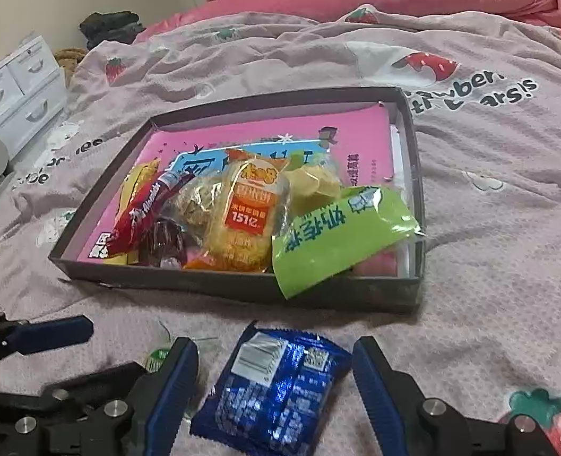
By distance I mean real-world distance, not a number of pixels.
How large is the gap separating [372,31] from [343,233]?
417mm

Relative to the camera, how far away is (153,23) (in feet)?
7.732

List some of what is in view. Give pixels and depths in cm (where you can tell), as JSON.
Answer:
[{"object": "blue packet", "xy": [276, 401], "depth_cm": 13.9}, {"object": "tray", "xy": [229, 289], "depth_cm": 19.6}, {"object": "round cookie packet", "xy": [160, 358]}]

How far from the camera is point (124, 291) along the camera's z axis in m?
0.234

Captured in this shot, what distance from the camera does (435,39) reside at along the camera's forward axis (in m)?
0.382

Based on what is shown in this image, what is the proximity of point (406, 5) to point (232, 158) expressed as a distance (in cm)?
59.6

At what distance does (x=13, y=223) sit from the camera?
36.5 cm

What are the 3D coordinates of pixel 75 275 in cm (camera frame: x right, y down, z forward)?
(-18.3, 3.8, 24.8)

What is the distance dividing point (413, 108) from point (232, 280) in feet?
0.846

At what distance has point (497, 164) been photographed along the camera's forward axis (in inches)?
8.82

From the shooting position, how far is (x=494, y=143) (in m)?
0.239

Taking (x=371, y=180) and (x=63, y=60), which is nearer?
(x=371, y=180)

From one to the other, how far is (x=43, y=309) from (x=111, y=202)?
0.135 meters

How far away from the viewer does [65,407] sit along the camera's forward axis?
0.093 m

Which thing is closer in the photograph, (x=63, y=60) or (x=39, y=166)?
(x=39, y=166)

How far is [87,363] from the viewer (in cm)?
19.8

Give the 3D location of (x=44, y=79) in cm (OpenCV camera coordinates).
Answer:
(-110.6, -74.2, 113.1)

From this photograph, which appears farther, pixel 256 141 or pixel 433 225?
pixel 256 141
